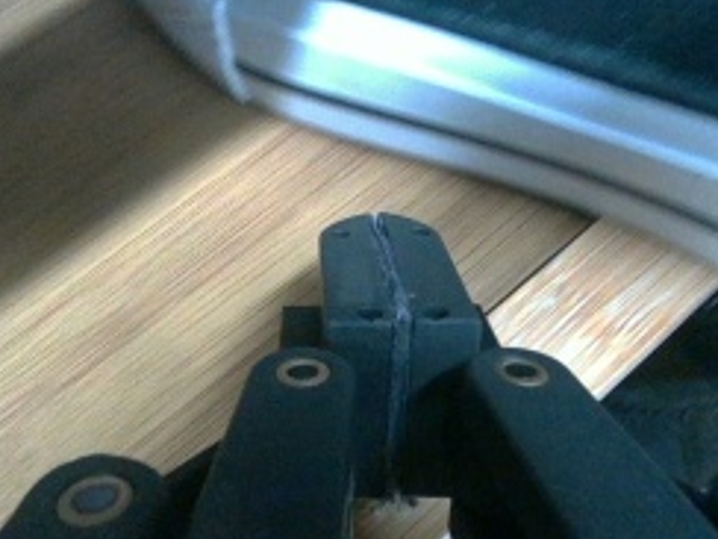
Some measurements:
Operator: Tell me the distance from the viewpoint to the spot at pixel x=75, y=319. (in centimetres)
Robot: 12.3
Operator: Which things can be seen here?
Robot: Black gripper, wood-grain surface, silver-edged object, dark item at right
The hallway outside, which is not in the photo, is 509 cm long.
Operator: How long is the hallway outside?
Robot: 509 cm
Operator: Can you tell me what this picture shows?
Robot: A black gripper with its fingers closed is held over a wood-grain surface, with a blurry silver-edged object across the top and something dark at the lower right.
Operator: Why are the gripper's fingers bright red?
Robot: They aren't red; they're black.
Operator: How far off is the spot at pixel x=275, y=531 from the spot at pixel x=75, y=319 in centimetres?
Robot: 8.8
